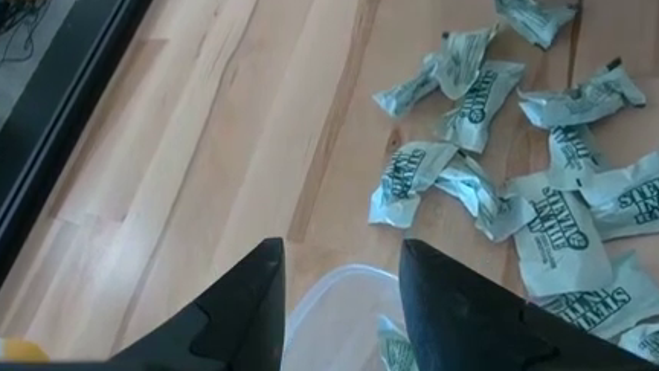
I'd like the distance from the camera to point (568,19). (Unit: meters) About 0.267 meters.
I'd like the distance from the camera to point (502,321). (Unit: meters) About 0.070 meters.
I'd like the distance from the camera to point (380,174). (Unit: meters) About 0.273 meters.
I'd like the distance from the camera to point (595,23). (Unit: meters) About 0.262 meters.
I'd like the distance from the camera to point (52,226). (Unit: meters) About 0.366 meters.
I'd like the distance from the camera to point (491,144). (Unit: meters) About 0.255 meters.
